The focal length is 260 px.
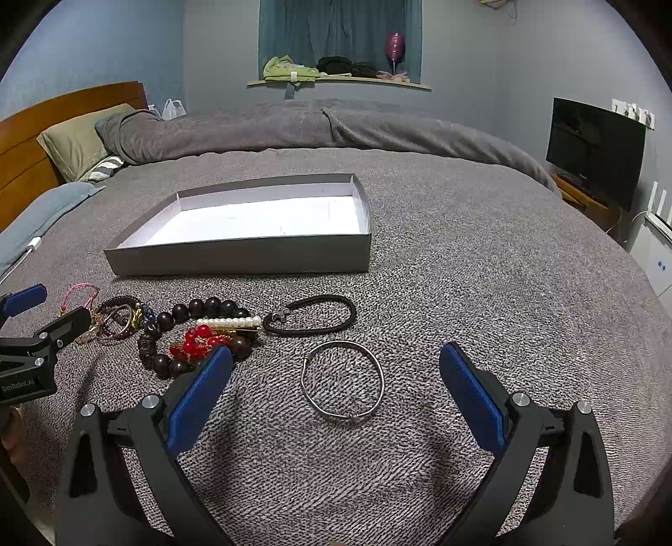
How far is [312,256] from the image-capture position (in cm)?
21.0

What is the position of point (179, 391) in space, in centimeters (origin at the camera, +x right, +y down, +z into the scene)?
(-5.2, 3.9, 7.0)

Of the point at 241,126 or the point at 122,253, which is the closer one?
the point at 122,253

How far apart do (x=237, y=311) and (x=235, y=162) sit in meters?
0.566

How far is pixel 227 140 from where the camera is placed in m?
0.724

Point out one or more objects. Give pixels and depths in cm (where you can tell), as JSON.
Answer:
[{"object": "TV", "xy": [596, 146]}, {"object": "bed cover", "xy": [482, 293], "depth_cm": 19.3}, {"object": "black cord bracelet", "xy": [311, 319]}, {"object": "silver bangle", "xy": [342, 380]}]

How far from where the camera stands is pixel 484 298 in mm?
188

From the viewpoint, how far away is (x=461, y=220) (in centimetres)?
30.8

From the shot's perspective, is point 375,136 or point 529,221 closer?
point 529,221

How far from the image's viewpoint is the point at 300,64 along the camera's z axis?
1.961m

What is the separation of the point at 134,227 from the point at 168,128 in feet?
3.139

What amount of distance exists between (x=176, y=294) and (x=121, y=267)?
0.099m

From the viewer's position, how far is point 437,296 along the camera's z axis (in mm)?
192

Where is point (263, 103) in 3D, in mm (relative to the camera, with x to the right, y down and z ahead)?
(-379, -938, 1153)

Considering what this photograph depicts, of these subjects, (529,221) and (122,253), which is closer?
(122,253)

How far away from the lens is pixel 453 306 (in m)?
0.181

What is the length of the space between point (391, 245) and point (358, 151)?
494 mm

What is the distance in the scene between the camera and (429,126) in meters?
0.665
